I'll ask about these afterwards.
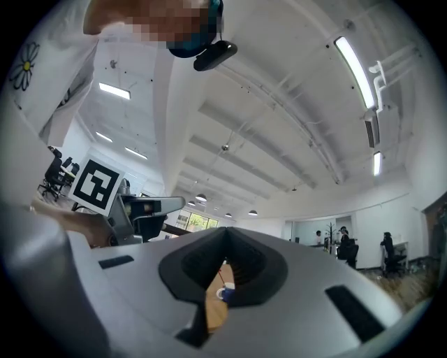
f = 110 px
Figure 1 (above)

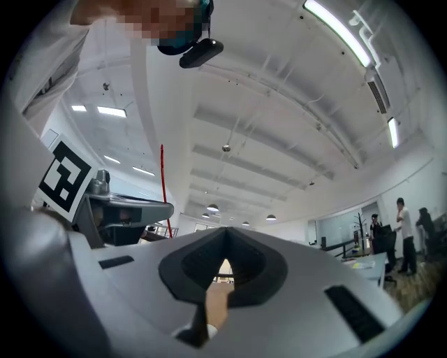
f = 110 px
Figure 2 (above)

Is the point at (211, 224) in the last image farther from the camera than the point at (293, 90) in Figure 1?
yep
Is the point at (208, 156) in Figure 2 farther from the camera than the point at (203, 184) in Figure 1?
nope
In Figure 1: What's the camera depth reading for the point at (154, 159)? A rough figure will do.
roughly 5.0 m
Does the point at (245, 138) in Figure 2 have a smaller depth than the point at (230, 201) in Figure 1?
yep
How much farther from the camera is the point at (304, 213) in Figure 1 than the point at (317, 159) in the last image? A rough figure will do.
1.4 m
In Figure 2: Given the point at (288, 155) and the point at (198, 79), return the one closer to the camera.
the point at (198, 79)
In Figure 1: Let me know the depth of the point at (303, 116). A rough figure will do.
roughly 1.8 m
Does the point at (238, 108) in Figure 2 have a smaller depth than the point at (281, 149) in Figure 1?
yep
